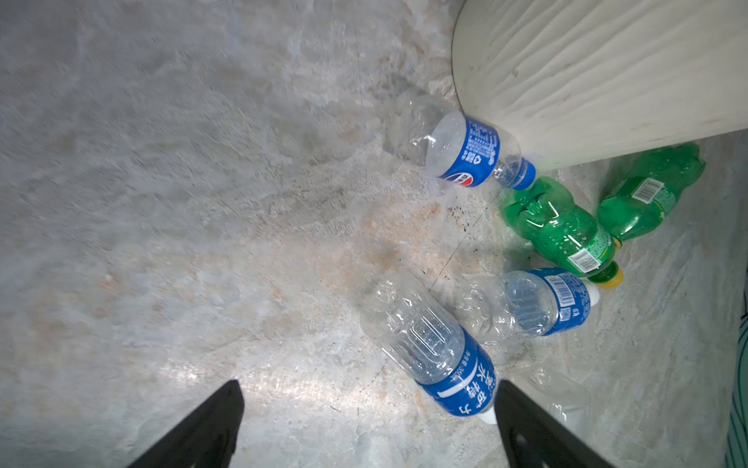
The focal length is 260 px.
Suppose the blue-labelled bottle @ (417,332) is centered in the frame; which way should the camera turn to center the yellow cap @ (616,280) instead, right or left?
right
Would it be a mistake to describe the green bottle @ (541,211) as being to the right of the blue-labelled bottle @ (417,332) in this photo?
no
